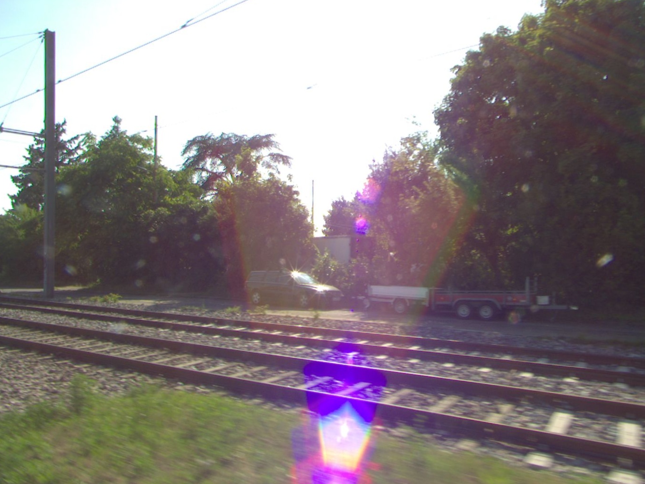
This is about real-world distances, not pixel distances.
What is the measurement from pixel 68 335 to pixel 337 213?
39.2 meters

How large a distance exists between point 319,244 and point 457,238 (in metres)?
10.3

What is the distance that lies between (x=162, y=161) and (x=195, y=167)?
943 cm

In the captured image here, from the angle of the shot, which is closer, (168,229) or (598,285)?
(598,285)

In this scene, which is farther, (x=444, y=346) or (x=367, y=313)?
(x=367, y=313)

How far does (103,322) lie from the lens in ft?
43.7

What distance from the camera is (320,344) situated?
968 centimetres

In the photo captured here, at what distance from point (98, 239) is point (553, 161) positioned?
1026 inches

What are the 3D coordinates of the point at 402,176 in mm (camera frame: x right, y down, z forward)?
(3890, -3045, 22382)

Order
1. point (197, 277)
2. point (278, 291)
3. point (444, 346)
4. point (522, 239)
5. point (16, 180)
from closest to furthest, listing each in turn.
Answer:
1. point (444, 346)
2. point (522, 239)
3. point (278, 291)
4. point (197, 277)
5. point (16, 180)

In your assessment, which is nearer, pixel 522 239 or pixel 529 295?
pixel 529 295

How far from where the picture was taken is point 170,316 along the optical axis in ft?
49.3

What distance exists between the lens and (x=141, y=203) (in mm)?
30078

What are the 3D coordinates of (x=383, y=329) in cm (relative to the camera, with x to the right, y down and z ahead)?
(152, 210, 1139)

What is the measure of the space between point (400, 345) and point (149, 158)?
95.9ft

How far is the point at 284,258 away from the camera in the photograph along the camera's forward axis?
23.9 metres

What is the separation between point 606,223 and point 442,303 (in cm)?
544

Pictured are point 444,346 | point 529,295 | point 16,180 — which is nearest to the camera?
point 444,346

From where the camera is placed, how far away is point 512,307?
13.9 m

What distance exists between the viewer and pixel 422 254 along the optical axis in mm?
19311

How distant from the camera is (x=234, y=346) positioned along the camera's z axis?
30.8 feet

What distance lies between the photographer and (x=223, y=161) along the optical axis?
45196 millimetres

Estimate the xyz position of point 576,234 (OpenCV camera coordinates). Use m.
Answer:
(7.92, -0.22, 14.01)
